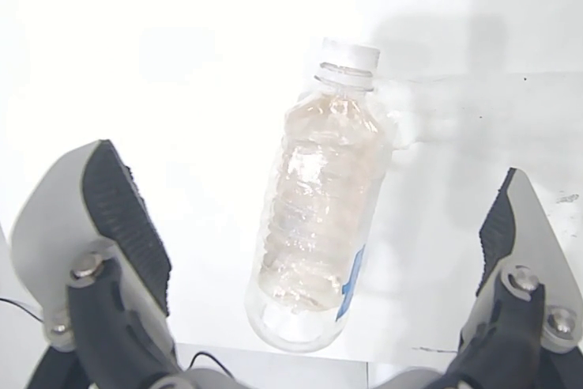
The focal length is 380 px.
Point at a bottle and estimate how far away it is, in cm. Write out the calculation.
Position in the image: (302, 296)
Edge pixels: (289, 350), (357, 46)
Size in the image = √((357 - 289)² + (350 - 46)²) = 312 px
Real size ≈ 18.3 cm
Distance = focal length × real size / size in the image = 380 × 18.3 / 312 = 22.3 cm
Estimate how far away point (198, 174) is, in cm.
26.8
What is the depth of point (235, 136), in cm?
25.4
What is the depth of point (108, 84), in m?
0.255
